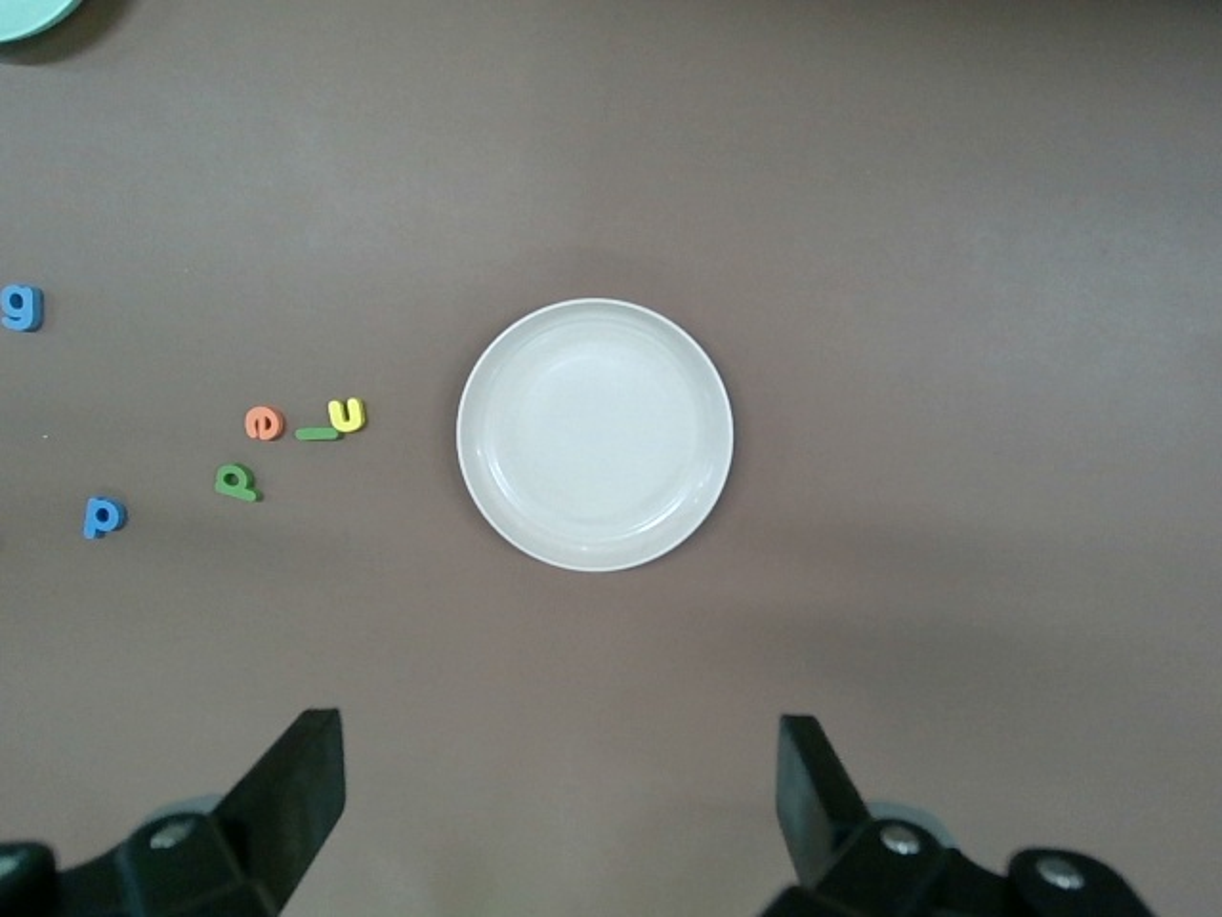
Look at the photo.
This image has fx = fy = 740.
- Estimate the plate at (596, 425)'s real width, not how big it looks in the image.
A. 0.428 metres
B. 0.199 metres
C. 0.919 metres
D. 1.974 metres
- B
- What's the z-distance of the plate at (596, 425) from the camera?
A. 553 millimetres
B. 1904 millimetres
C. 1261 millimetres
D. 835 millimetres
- A
